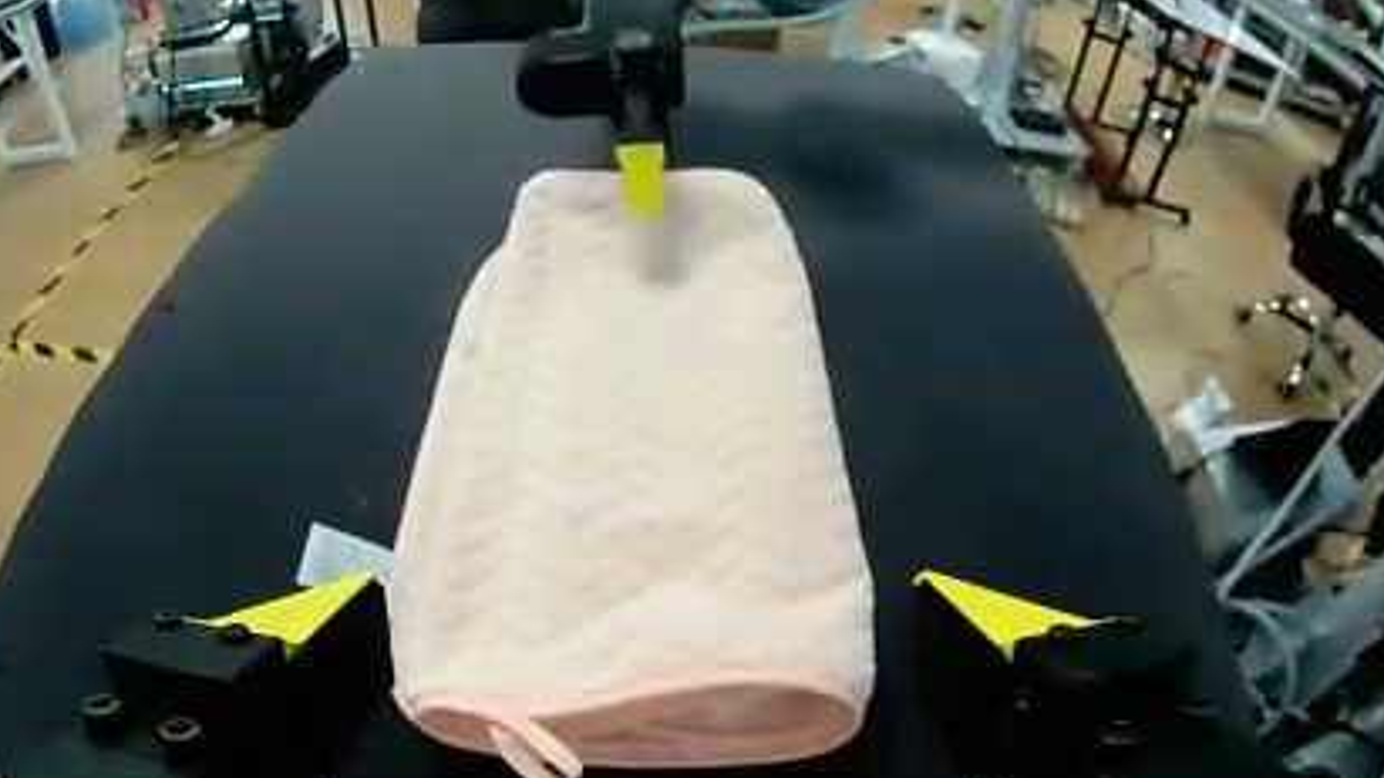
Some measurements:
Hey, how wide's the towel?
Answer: Approximately 19.9 cm.
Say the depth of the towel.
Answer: Approximately 31.0 cm.
